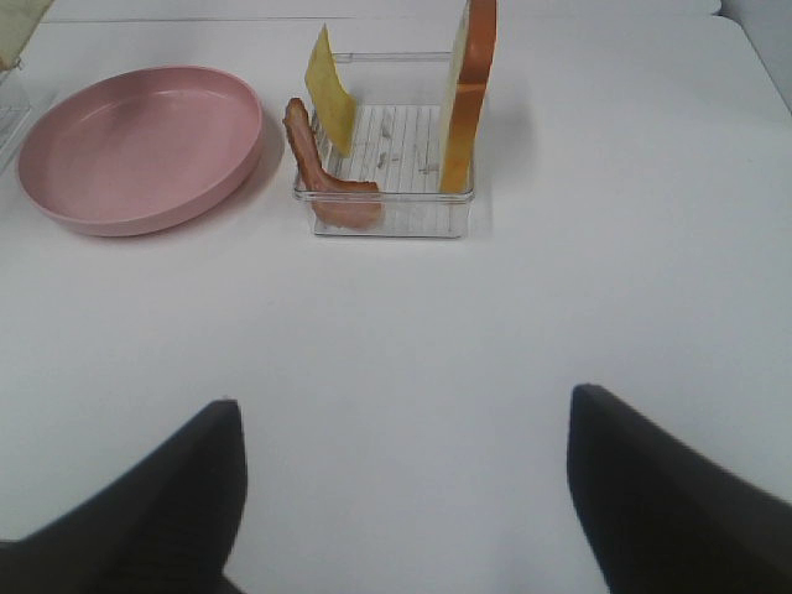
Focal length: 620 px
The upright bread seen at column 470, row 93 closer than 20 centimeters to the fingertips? nope
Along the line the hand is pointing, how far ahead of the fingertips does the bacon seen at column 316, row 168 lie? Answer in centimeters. ~36.7 centimeters
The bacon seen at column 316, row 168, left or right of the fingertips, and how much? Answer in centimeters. left by 5.7 centimeters
